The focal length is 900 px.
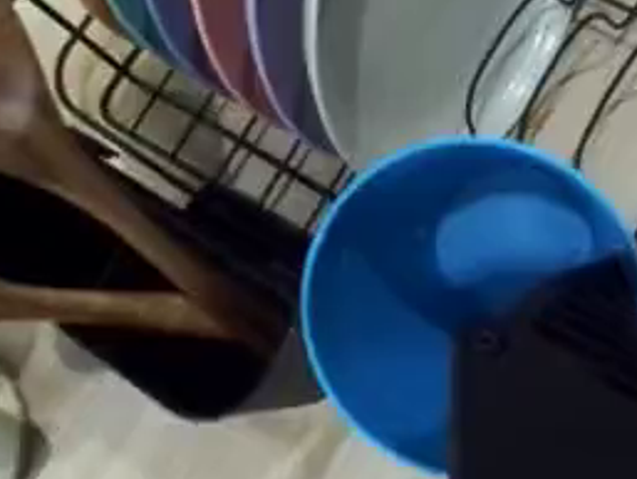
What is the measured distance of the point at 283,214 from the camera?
0.455 metres

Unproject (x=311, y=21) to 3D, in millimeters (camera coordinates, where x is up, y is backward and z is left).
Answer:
(73, -304, 2)

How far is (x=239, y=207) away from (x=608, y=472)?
31.4 centimetres

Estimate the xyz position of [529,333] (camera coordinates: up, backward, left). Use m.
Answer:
(-0.017, -0.160, -0.038)

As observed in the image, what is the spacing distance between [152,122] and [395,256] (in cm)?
30.5

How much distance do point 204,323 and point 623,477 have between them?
242mm

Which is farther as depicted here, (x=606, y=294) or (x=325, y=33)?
(x=325, y=33)

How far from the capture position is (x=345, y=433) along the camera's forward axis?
1.366 ft

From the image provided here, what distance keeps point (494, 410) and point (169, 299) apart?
22.0 centimetres

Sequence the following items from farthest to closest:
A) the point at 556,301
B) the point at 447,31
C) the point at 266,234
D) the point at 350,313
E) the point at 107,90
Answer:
the point at 107,90 > the point at 266,234 > the point at 447,31 > the point at 350,313 > the point at 556,301

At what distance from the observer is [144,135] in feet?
1.587

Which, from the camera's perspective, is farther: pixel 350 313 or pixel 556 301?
pixel 350 313

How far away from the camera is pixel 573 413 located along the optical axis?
0.140 meters

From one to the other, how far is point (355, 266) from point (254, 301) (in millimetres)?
153

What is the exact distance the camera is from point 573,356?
15.5 centimetres

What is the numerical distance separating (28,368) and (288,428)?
0.139 metres

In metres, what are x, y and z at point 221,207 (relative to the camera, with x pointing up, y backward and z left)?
(0.015, -0.429, 0.044)

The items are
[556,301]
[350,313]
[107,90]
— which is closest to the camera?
[556,301]

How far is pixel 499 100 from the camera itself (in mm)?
417

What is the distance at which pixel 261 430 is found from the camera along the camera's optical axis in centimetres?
42.8

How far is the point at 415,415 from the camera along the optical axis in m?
0.194

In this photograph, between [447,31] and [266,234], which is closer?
[447,31]

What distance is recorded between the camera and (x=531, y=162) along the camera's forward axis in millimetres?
185
